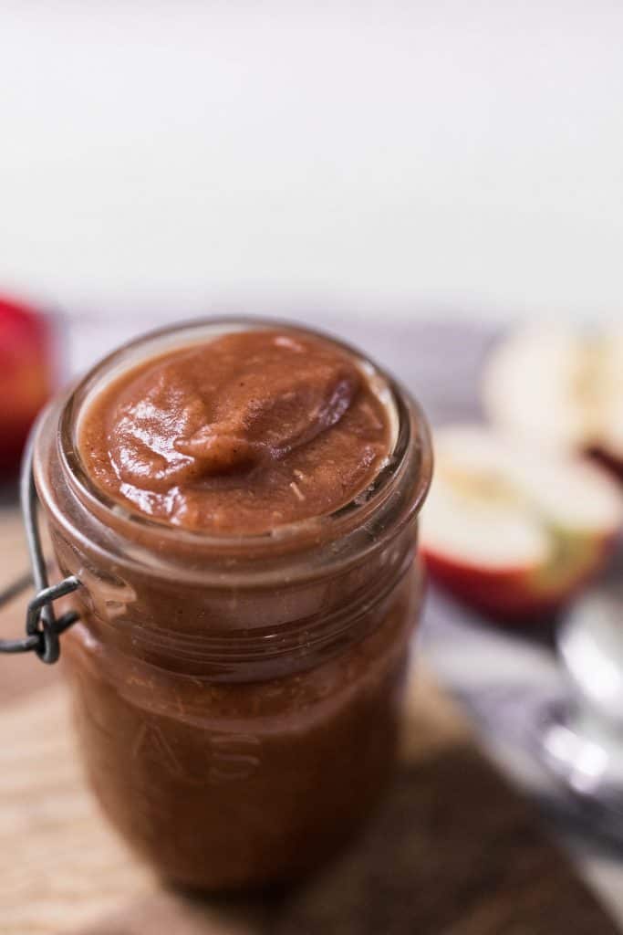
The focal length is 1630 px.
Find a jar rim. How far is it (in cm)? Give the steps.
Location: (256, 540)
Edge pixels: (60, 422), (430, 467)
Apparent span = sqrt((430 - 60)^2 + (467 - 422)^2) = 373 px
Real span: about 8.1 cm
Depth = focal length * real span / apparent span = 1630 * 8.1 / 373 = 35.4 cm
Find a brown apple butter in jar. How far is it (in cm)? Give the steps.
Location: (235, 590)
Edge pixels: (235, 319), (240, 885)
Apparent span = sqrt((240 - 235)^2 + (885 - 319)^2) = 566 px
Real span: about 12.4 cm
Depth = focal length * real span / apparent span = 1630 * 12.4 / 566 = 35.7 cm
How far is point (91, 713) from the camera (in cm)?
37.4
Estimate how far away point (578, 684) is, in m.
0.462
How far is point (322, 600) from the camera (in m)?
0.344
